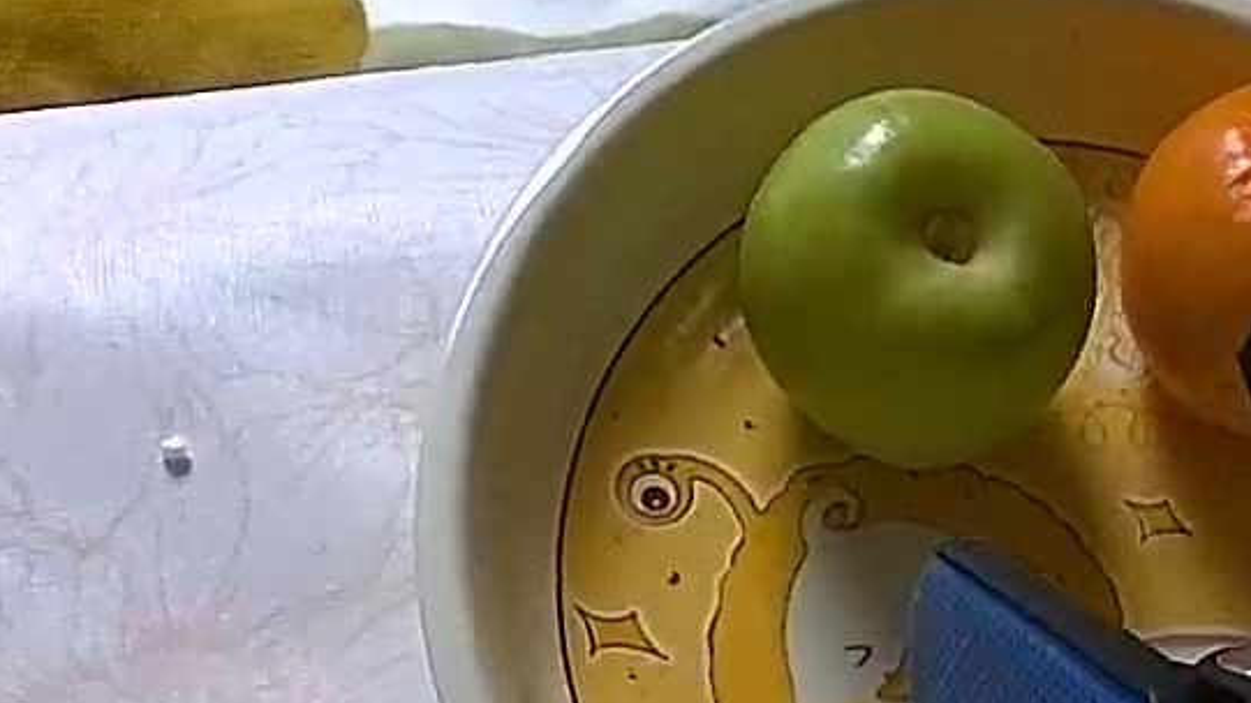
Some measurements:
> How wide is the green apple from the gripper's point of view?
5.0 centimeters
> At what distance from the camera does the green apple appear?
22.4 centimeters
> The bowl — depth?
24.4 centimeters
